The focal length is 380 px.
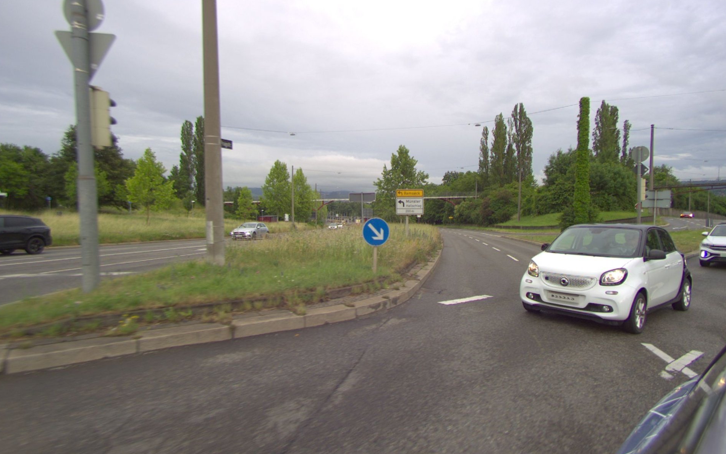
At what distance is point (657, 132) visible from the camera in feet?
159

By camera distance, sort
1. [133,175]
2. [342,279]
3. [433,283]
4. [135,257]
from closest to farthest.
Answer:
[342,279]
[433,283]
[135,257]
[133,175]

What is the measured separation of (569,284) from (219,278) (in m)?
5.67

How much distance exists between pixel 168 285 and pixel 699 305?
30.9 feet

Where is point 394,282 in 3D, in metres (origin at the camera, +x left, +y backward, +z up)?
(-0.67, -7.99, -1.13)

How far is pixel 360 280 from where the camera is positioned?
6.97 metres

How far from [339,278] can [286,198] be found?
2419 inches

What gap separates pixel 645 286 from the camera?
5612mm

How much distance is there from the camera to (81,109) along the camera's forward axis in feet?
17.5

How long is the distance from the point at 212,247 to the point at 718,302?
1043cm

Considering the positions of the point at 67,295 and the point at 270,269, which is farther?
the point at 270,269

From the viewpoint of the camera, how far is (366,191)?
88.0 ft

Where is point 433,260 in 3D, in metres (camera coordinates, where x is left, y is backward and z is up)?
(-2.51, -13.52, -1.14)

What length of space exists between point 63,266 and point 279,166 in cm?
5931

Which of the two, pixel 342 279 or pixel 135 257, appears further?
pixel 135 257

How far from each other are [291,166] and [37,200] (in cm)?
4125

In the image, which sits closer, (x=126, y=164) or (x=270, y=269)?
(x=270, y=269)

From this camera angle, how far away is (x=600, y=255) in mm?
5802

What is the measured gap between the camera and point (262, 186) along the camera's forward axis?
68980 mm

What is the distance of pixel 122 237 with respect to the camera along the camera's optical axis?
2464 cm

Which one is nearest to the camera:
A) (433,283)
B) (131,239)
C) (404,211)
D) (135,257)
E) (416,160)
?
(433,283)

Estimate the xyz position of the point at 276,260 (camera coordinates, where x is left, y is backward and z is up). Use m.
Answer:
(2.15, -9.37, -0.80)

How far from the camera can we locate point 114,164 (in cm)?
6128
